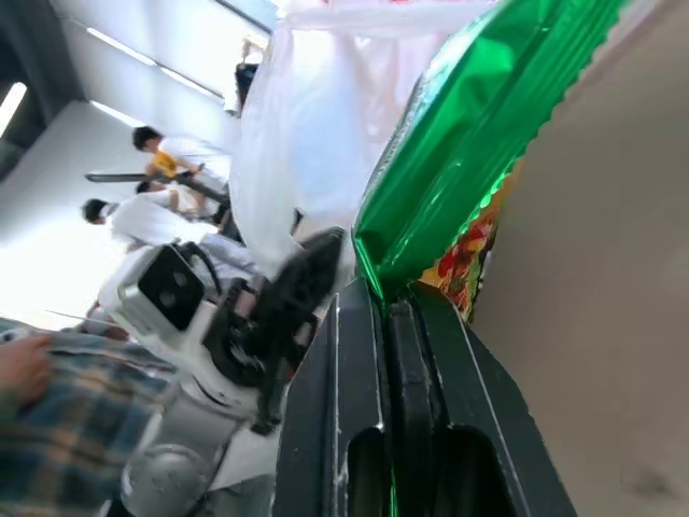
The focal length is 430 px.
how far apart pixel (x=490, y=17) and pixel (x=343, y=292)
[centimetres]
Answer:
5.0 cm
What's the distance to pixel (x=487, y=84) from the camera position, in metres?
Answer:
0.062 m
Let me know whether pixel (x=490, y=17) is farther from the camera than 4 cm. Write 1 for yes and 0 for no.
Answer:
1
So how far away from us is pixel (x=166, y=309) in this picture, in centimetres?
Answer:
23.0 cm
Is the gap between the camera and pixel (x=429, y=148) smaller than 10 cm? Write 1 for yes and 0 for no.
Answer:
1
